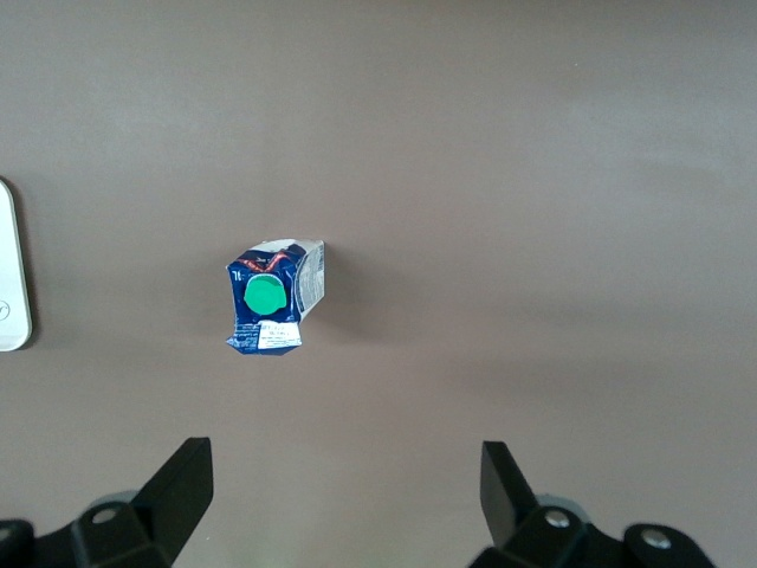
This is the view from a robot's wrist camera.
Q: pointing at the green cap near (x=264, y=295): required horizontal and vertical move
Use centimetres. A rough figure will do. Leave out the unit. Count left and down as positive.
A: [8, -3]
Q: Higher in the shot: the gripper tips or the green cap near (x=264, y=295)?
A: the green cap near (x=264, y=295)
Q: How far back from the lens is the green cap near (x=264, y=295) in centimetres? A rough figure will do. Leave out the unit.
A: 37
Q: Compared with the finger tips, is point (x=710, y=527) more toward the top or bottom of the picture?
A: bottom
